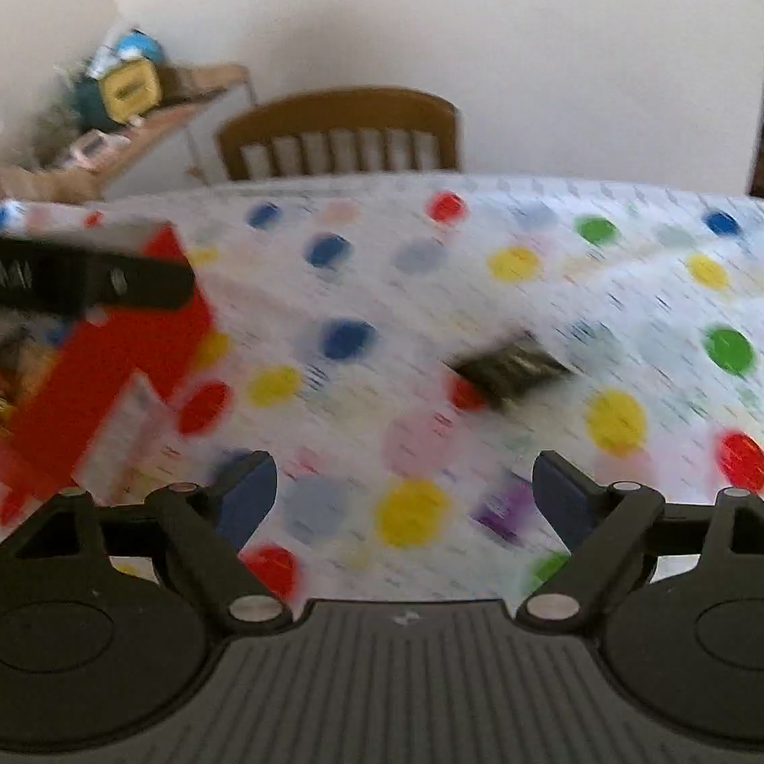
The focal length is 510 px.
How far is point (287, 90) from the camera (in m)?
1.13
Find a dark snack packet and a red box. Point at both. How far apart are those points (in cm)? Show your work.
Dark snack packet: pixel (509, 368), depth ≈ 30.8 cm
Red box: pixel (120, 375), depth ≈ 30.5 cm
Offset in the image plane ≈ 25.7 cm
Depth offset = 30.8 − 30.5 = 0.3 cm
Straight-line distance = √(offset in the image plane² + depth offset²) = √(25.7² + 0.3²) = 25.7 cm
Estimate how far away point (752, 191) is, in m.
1.89
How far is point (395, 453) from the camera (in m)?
0.30
